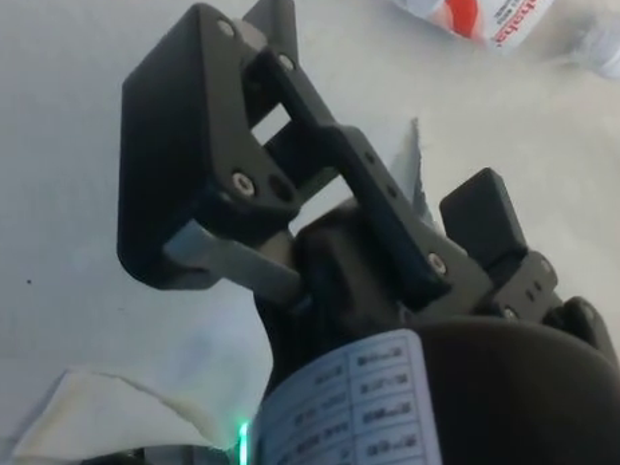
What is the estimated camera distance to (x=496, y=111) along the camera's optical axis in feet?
1.62

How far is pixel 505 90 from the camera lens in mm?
486

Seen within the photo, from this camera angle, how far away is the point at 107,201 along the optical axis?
52.1cm

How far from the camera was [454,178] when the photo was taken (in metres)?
0.52

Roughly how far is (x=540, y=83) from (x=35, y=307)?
1.213 feet

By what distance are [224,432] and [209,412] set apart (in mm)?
20

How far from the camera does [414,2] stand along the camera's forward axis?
0.41 metres

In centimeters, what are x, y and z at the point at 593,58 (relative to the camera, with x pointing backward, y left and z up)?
(-44.0, -15.0, 9.2)

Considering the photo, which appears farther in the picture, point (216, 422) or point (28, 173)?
point (216, 422)

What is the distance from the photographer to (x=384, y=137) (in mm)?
501

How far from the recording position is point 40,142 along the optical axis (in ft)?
1.62

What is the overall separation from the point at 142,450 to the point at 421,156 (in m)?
0.35

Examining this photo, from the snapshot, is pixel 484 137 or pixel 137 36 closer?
pixel 137 36

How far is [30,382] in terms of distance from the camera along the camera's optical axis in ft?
2.03

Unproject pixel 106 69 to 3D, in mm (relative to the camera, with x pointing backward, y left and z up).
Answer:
(-465, 118, 94)

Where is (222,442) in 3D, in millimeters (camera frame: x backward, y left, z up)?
(-623, 66, -160)

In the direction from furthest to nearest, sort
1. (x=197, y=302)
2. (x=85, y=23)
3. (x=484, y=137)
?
(x=197, y=302), (x=484, y=137), (x=85, y=23)

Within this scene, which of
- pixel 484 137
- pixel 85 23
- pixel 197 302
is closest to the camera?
pixel 85 23

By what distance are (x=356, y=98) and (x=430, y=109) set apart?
45 millimetres

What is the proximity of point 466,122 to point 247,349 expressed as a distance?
22.7 cm

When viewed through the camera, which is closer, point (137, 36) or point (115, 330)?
point (137, 36)

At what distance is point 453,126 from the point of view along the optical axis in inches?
19.61

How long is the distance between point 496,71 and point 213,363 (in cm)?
28.7
